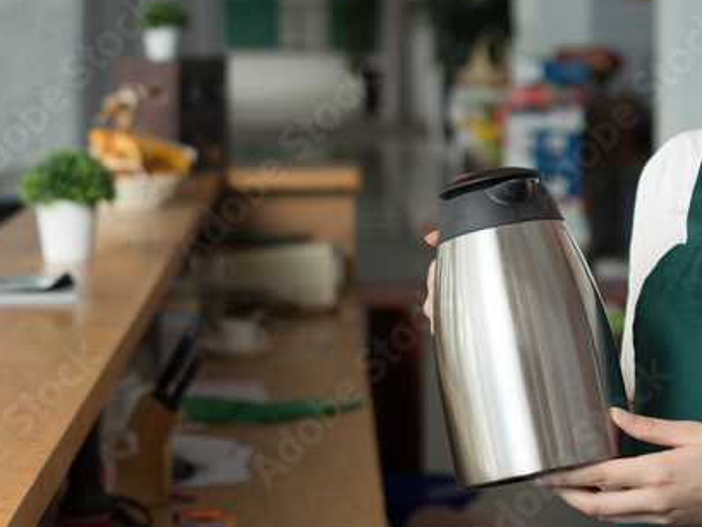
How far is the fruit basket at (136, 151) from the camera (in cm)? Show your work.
Edge pixels: (104, 98), (171, 197)
Actual size: about 25.8 cm
Apparent size = sqrt((171 - 104)^2 + (197 - 98)^2) = 120 px
Focal length: about 1520 px
Depth = focal length * actual size / apparent size = 1520 * 25.8 / 120 = 326.8 cm
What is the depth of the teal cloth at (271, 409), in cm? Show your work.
Edge pixels: (181, 403), (360, 407)
Actual size: about 37.3 cm
Apparent size = sqrt((360 - 181)^2 + (407 - 403)^2) = 179 px
Depth = focal length * actual size / apparent size = 1520 * 37.3 / 179 = 316.7 cm
